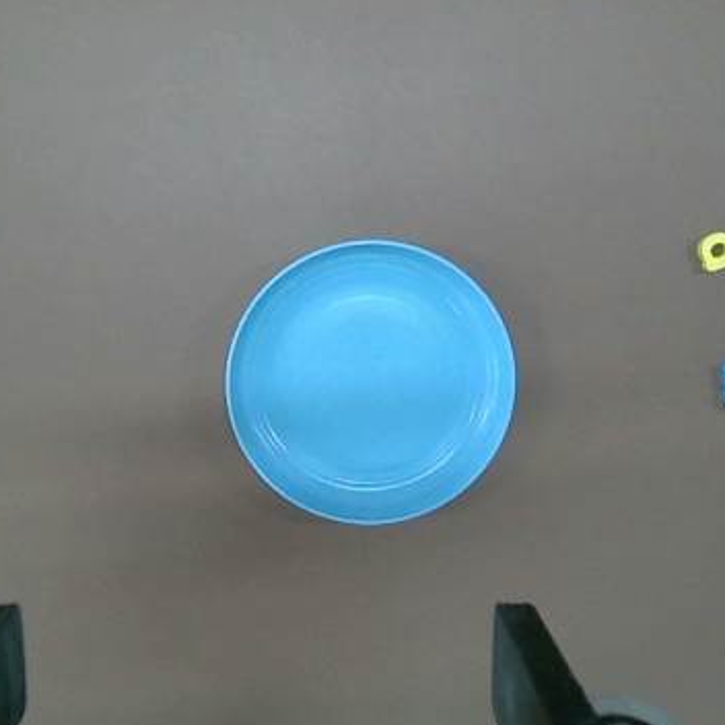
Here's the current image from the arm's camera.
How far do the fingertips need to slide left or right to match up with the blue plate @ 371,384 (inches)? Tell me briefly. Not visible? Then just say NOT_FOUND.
Roughly 2.0 in to the right for the blue plate @ 371,384.
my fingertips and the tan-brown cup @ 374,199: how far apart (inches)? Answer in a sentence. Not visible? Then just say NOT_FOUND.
NOT_FOUND
